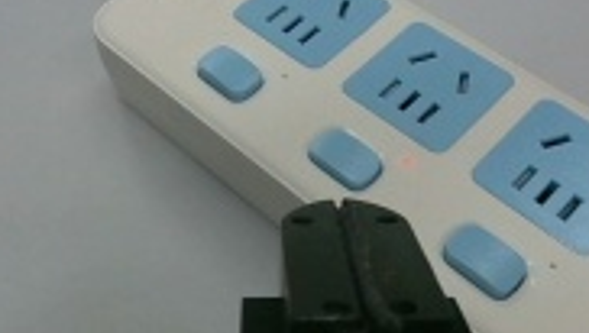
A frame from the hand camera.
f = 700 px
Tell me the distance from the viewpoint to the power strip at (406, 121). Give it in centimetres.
18.3 cm
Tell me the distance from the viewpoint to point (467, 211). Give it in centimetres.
16.7 cm
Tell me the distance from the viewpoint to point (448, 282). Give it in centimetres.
15.9 cm
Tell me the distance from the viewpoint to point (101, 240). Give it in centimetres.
20.0 cm
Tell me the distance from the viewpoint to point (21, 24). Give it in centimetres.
25.0 cm
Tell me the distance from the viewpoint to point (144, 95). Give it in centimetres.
20.9 cm
